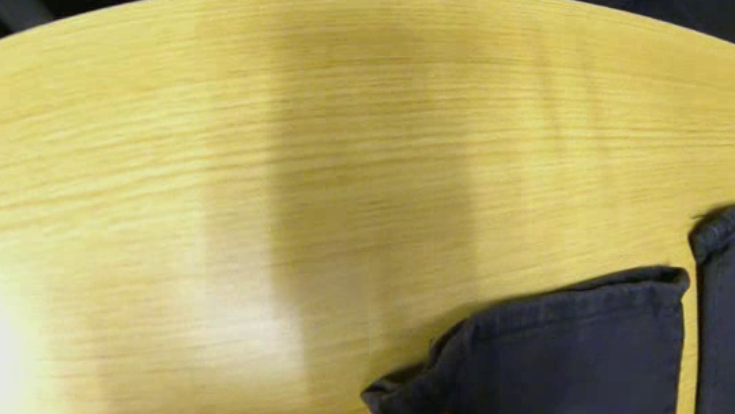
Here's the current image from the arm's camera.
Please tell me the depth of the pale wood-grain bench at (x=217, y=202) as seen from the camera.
0.147 m
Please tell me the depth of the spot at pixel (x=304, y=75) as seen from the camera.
0.158 m
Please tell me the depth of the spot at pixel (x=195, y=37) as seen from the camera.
0.154 m
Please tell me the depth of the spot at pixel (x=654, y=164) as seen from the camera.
0.177 m
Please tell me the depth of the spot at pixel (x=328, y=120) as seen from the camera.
0.157 m
